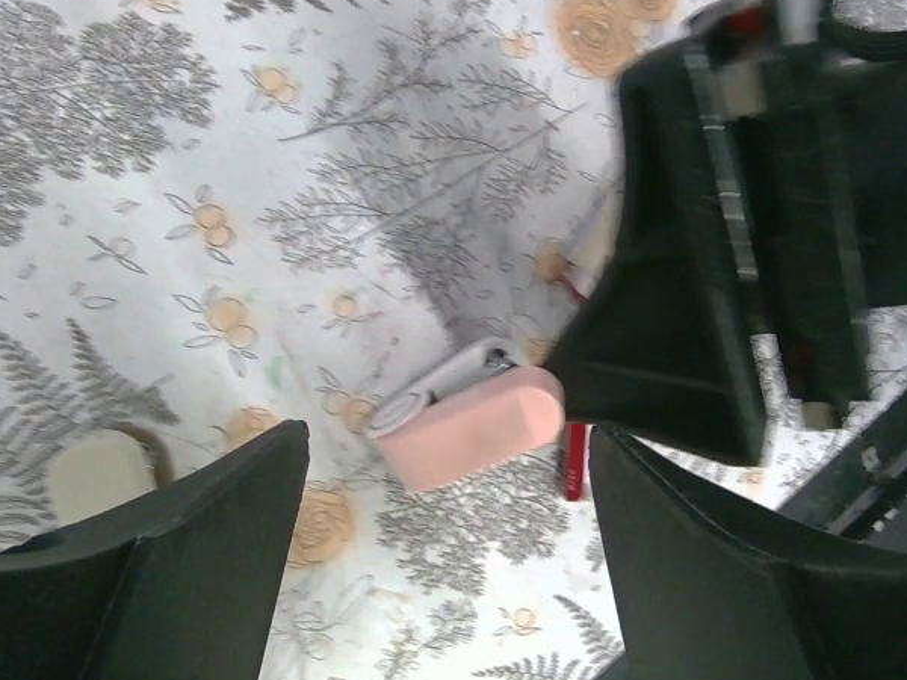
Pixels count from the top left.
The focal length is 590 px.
- From the tips of the fingers, how far forward along the approach axis is the pink stapler?
- Still 0.026 meters.
- If you want to line up with the pink stapler, is it a left or a right move?
- From what I can see, right.
